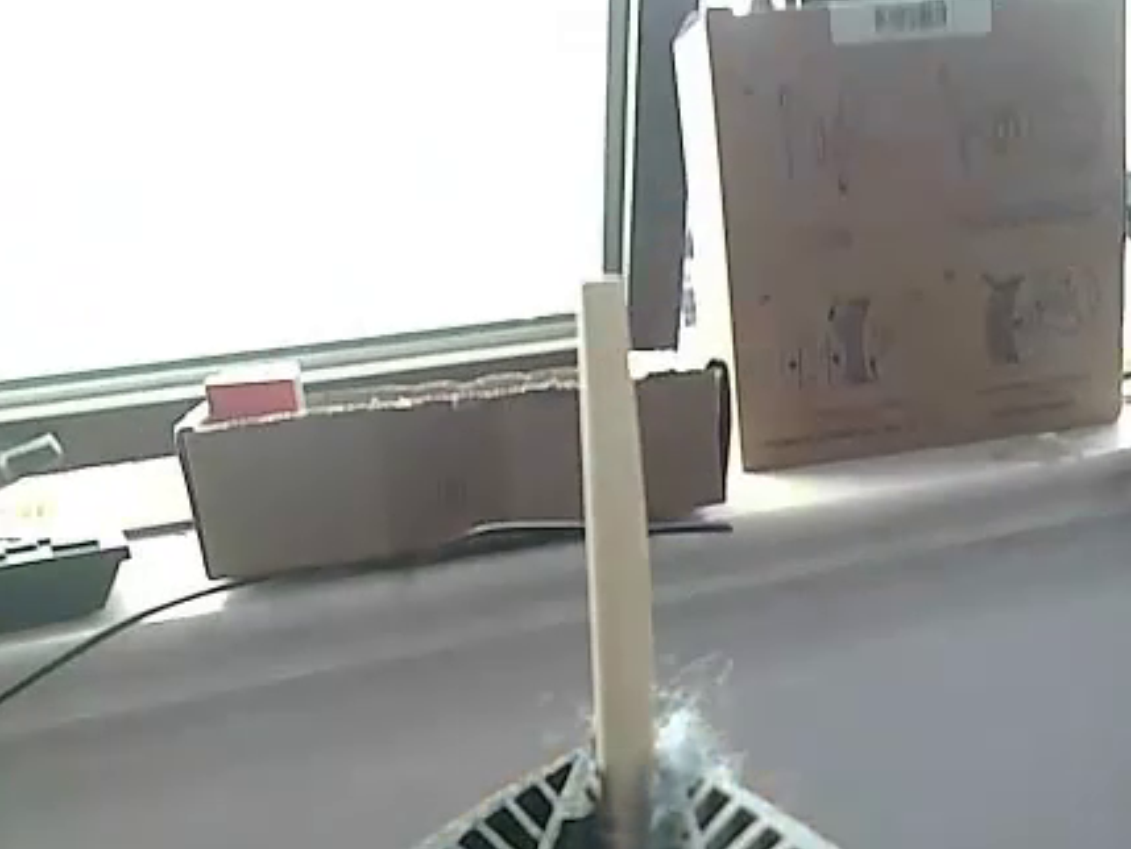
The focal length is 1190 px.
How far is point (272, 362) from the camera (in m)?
0.779
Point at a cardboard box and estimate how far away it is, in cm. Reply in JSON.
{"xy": [902, 159], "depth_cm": 49.5}
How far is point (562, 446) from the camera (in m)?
0.408
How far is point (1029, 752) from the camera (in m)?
0.541
